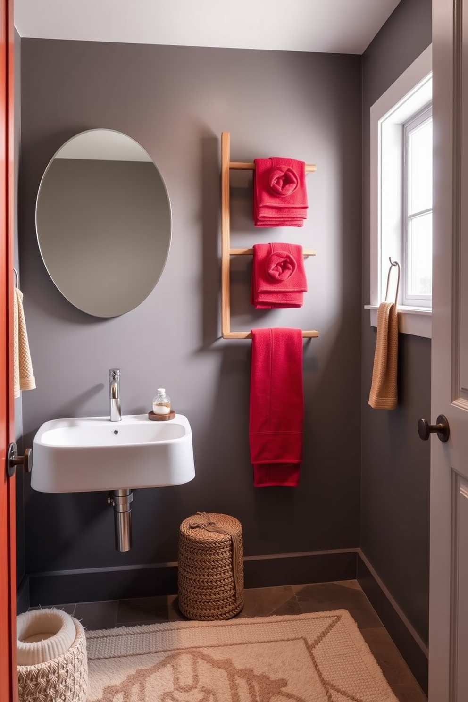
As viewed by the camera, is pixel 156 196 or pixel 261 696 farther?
pixel 156 196

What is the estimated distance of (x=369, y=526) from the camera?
7.82 ft

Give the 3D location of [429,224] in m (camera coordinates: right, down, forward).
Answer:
(0.69, -0.45, 1.97)

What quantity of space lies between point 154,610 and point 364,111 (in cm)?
225

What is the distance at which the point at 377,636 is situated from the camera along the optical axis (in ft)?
6.83

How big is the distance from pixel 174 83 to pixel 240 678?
88.3 inches

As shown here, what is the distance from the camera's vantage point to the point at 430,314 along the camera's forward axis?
1678mm

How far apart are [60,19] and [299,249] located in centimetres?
123

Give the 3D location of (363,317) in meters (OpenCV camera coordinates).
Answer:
(0.56, -0.15, 2.43)

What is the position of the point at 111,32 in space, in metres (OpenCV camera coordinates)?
(-0.48, -1.24, 2.16)

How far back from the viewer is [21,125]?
2.20 meters

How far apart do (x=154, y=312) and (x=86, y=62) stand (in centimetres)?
103

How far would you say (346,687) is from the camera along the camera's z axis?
5.91 feet

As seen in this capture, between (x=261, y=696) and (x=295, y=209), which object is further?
(x=295, y=209)

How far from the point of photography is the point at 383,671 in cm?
189

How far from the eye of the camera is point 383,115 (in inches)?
83.2

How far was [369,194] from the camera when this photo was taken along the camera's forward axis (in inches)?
91.2

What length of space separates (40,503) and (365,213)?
1831 mm

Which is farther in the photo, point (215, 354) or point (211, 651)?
point (215, 354)

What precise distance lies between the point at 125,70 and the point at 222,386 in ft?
4.45

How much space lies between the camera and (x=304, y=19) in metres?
2.07
